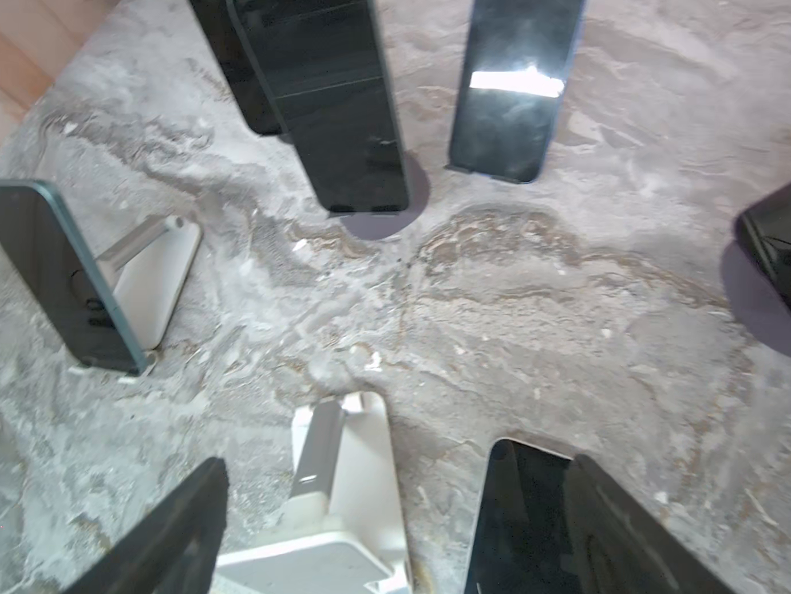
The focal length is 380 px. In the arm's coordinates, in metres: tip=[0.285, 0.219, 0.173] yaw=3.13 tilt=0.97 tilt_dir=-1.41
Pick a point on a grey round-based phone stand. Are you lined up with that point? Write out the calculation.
Grey round-based phone stand: pixel (759, 309)
Spot straight below the gripper: (454, 475)
Gap right in the image: about 0.193 m
Gap up in the image: about 0.083 m
Image right, in the arm's axes = (cos(yaw), sin(yaw)) = (cos(3.13), sin(3.13)) = (-1.000, 0.012)
Image up, in the arm's axes = (-sin(yaw), cos(yaw)) = (-0.012, -1.000)
Move = gap right * image right + gap up * image up = 0.193 * (-1.000, 0.012) + 0.083 * (-0.012, -1.000) = (-0.194, -0.081) m
Goal = tip + move = (0.285, 0.219) + (-0.194, -0.081) = (0.091, 0.138) m
Distance to move = sqrt((-0.194)^2 + (-0.081)^2) = 0.210 m
Lined up (within 0.02 m)? 0.210 >= 0.02, so no
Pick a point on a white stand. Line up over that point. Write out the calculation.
White stand: pixel (332, 555)
Spot straight below the gripper: (454, 475)
Gap right in the image: about -0.044 m
Gap up in the image: about -0.027 m
Image right, in the arm's axes = (cos(yaw), sin(yaw)) = (cos(3.13), sin(3.13)) = (-1.000, 0.012)
Image up, in the arm's axes = (-sin(yaw), cos(yaw)) = (-0.012, -1.000)
Move = gap right * image right + gap up * image up = -0.044 * (-1.000, 0.012) + (-0.027) * (-0.012, -1.000) = (0.044, 0.026) m
Goal = tip + move = (0.285, 0.219) + (0.044, 0.026) = (0.329, 0.245) m
Distance to move = sqrt(0.044^2 + 0.026^2) = 0.051 m
Lined up before moving (within 0.02 m)? 0.051 >= 0.02, so no
